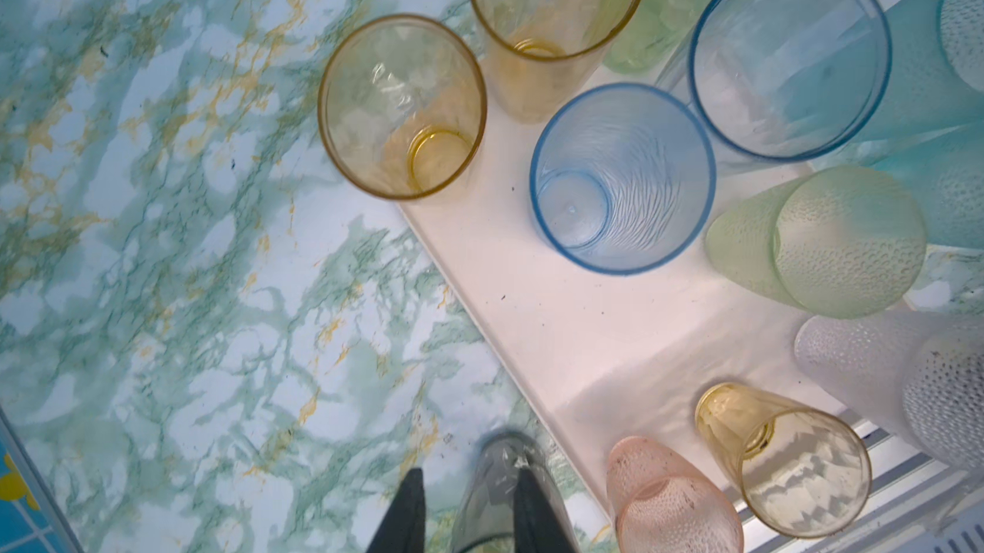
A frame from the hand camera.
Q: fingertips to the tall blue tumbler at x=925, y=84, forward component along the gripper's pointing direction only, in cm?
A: approx. 16.3 cm
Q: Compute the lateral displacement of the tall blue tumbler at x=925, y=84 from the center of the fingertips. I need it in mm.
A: 246 mm right
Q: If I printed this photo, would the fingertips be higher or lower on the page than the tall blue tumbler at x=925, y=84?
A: lower
